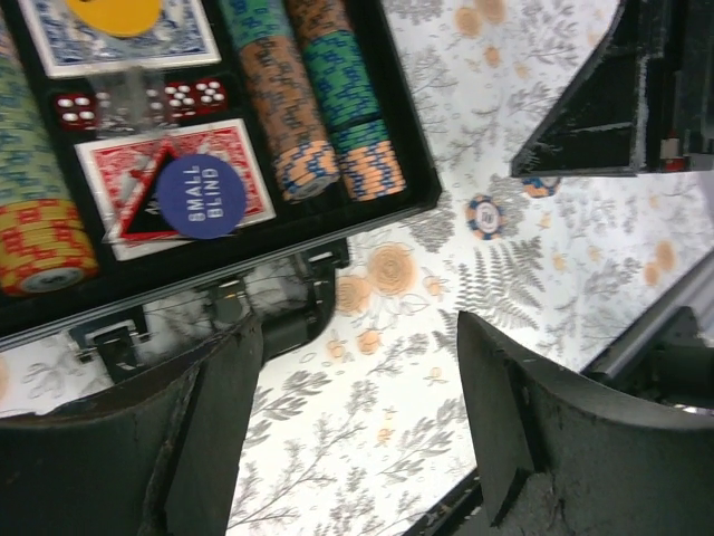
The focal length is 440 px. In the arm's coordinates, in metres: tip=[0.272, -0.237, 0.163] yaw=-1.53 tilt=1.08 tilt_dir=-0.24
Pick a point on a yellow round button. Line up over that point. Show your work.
Yellow round button: pixel (115, 17)
Going straight down, the gripper lands at: (252, 331)
Offset right in the image ≈ -0.088 m
Offset up in the image ≈ 0.165 m
Image right, in the arm's axes = (cos(yaw), sin(yaw)) = (cos(-1.53), sin(-1.53)) = (0.041, -0.999)
Image up, in the arm's axes = (-sin(yaw), cos(yaw)) = (0.999, 0.041)
Move = offset right * image right + offset up * image up = -0.088 * (0.041, -0.999) + 0.165 * (0.999, 0.041) = (0.161, 0.095) m
New position = tip + move = (0.272, -0.237) + (0.161, 0.095) = (0.433, -0.142) m
Distance to move = sqrt(0.161^2 + 0.095^2) = 0.187 m
Already lined up (within 0.02 m)? 0.187 >= 0.02, so no
